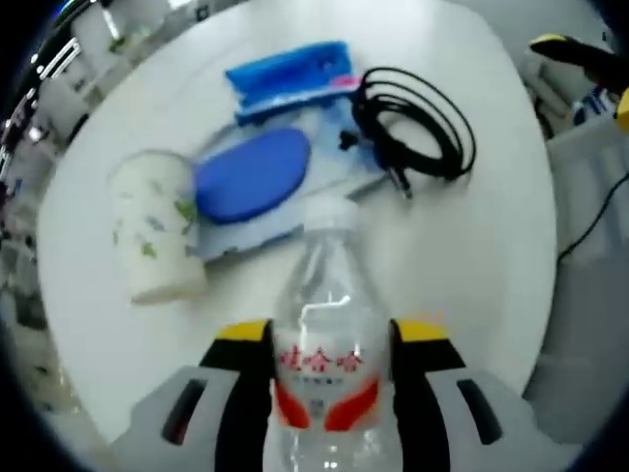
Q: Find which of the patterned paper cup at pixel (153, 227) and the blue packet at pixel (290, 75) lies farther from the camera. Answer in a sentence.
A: Between the patterned paper cup at pixel (153, 227) and the blue packet at pixel (290, 75), the object deeper in the scene is the blue packet.
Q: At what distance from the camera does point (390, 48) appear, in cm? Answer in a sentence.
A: Seen from the camera, point (390, 48) lies at a depth of 24.6 centimetres.
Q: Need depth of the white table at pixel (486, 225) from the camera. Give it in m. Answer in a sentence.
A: The distance between the lens and the white table at pixel (486, 225) is 0.141 metres.
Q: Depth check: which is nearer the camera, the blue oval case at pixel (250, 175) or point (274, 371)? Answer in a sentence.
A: Of the blue oval case at pixel (250, 175) and point (274, 371), the shallower in depth is point (274, 371).
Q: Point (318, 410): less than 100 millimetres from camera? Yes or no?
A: Yes
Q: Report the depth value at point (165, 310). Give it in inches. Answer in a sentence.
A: In camera coordinates, point (165, 310) has a depth of 5.7 inches.
